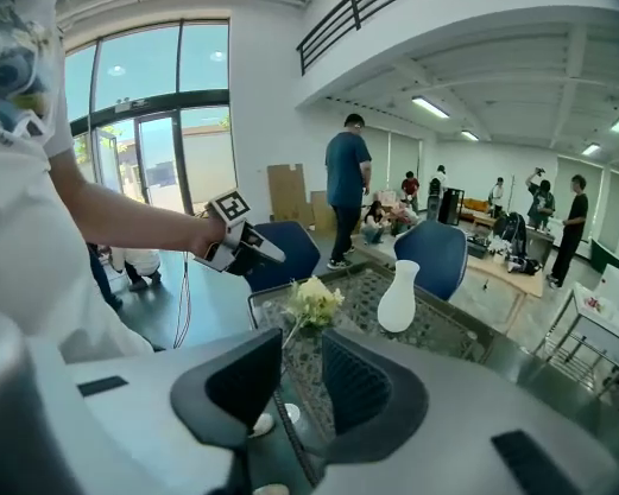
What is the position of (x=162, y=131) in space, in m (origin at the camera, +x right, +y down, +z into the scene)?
(-2.612, -2.085, 2.280)

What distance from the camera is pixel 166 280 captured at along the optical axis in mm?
1951

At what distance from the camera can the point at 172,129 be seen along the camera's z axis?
234.9cm

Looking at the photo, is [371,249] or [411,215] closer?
[371,249]

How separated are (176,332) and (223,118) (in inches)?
137.74

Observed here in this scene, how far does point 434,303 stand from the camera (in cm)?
56.7

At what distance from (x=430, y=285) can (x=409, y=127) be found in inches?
211.70

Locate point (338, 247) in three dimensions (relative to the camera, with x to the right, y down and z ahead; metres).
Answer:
(0.336, 0.000, 2.099)

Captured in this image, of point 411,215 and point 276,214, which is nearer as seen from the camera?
point 276,214

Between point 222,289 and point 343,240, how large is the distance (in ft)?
4.936

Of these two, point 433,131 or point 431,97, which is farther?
point 433,131

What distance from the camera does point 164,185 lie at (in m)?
2.644

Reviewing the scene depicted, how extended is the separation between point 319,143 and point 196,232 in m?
3.698

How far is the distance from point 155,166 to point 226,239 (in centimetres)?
368.5

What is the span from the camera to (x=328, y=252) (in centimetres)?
283.1

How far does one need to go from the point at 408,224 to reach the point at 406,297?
364.2 centimetres

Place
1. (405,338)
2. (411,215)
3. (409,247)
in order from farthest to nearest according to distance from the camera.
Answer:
1. (411,215)
2. (409,247)
3. (405,338)

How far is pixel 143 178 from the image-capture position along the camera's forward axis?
2.381m

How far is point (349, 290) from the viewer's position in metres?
0.695

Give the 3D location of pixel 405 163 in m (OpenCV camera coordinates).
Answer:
(2.829, -2.449, 4.636)

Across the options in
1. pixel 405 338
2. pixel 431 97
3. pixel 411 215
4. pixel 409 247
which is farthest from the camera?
pixel 411 215

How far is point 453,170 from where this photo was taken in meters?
4.398

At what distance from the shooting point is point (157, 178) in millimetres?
2540
